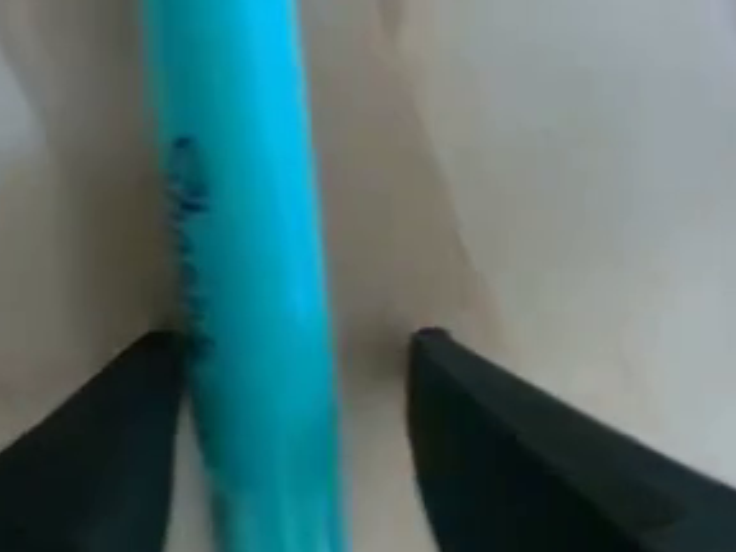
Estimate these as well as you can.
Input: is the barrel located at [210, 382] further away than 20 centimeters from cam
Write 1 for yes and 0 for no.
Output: 0
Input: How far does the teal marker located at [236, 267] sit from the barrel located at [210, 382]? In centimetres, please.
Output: 1.4 centimeters
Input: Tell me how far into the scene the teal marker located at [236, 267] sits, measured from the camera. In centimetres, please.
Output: 9.0 centimeters
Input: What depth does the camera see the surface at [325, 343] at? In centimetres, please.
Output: 9.8 centimeters
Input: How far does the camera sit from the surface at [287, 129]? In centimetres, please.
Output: 8.9 centimeters
